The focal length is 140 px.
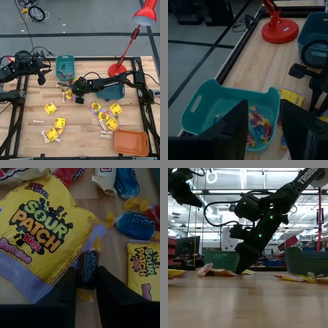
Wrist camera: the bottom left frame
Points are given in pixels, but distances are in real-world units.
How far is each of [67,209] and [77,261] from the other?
0.039 meters

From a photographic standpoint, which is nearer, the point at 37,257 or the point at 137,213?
the point at 37,257

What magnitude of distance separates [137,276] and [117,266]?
0.052 feet

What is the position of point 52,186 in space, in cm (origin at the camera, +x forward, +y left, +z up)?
(10.7, 2.1, 4.6)

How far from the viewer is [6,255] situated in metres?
0.091

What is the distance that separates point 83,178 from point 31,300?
112 millimetres

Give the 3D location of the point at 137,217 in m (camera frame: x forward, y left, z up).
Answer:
(0.123, -0.047, 0.025)

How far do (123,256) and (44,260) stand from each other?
0.212 ft

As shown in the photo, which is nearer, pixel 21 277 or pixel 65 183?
pixel 21 277

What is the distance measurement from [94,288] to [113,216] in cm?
6.5

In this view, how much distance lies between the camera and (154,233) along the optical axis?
125 millimetres

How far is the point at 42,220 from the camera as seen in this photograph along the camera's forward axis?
0.328 ft

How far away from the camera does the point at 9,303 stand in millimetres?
95

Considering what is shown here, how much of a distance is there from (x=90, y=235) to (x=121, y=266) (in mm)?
36

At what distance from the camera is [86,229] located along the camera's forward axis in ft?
0.364

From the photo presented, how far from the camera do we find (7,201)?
97mm

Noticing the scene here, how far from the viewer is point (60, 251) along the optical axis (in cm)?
10.4

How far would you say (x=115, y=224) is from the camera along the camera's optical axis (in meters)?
0.128

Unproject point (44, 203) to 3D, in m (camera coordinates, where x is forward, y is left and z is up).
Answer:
(0.103, 0.026, 0.032)

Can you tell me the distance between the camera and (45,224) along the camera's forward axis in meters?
0.100

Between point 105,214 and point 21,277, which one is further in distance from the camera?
point 105,214
